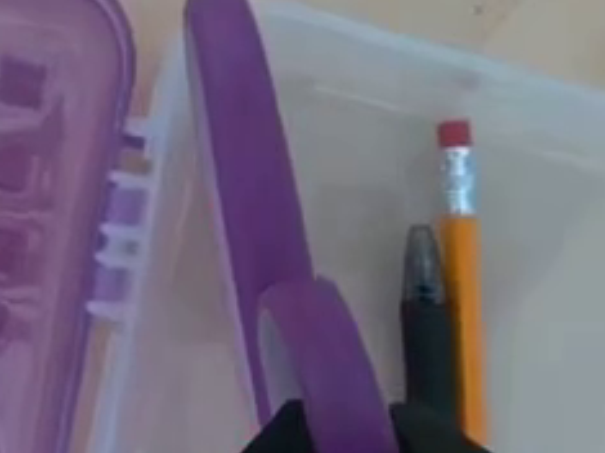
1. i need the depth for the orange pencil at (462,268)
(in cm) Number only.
17.7
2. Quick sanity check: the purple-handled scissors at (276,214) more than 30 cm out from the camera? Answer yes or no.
no
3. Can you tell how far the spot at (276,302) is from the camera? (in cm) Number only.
10.2
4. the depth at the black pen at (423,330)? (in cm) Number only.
17.5
